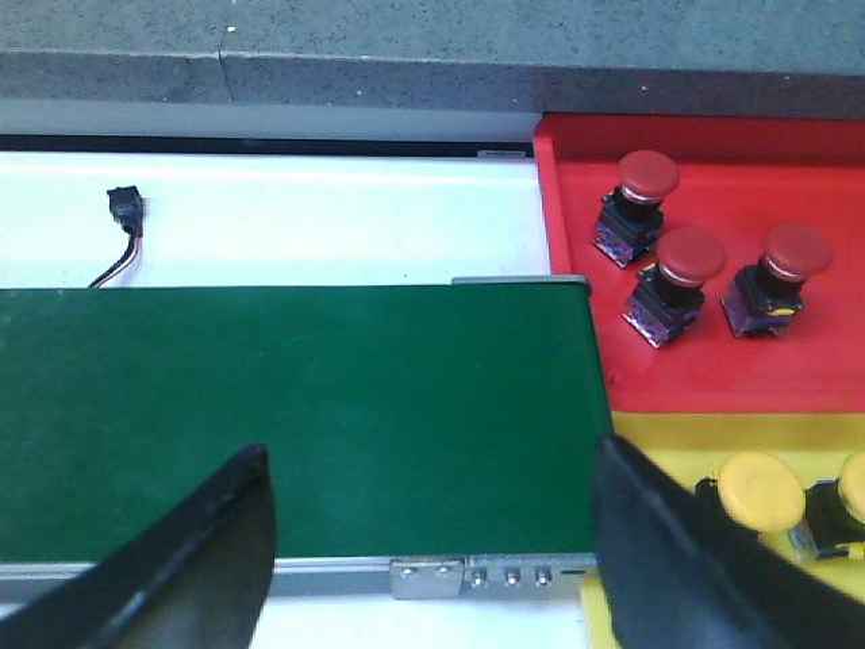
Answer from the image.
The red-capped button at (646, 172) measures 3 cm across.
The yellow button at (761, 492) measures 4 cm across.
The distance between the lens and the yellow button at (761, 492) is 30 cm.
